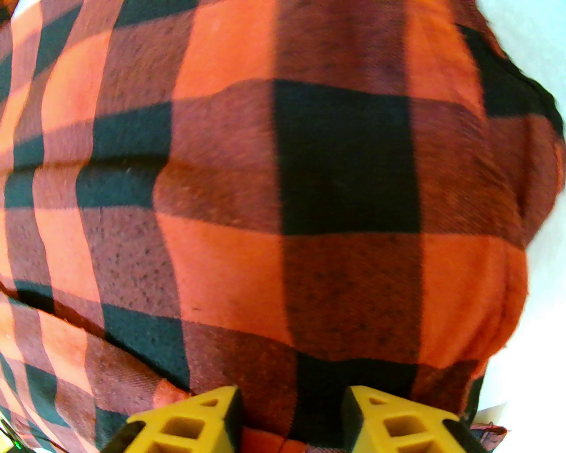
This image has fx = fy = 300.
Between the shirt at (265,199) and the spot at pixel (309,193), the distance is 0.5 inches.
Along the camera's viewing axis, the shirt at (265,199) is 3.4 inches out.
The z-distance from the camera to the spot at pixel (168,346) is 3.8 inches.
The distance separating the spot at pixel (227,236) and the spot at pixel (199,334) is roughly 1.4 inches.
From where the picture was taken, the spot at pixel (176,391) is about 3.9 inches away.
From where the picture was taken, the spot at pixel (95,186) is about 3.7 inches away.
